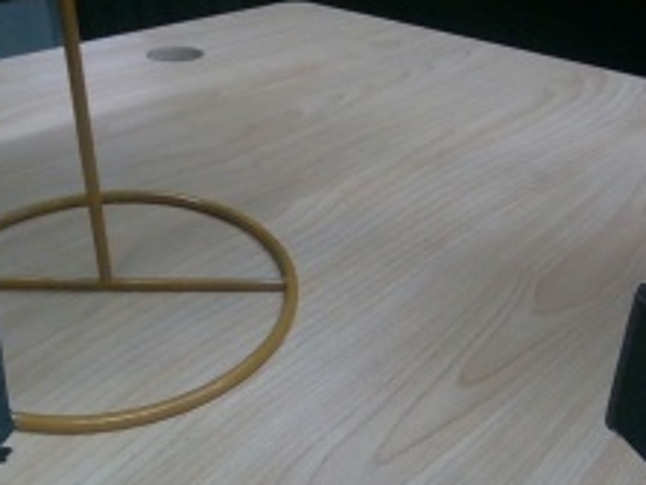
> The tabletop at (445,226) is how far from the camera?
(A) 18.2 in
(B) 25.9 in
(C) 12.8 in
C
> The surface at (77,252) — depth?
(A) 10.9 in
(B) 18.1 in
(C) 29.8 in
A
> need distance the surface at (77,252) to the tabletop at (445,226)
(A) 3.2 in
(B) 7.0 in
B
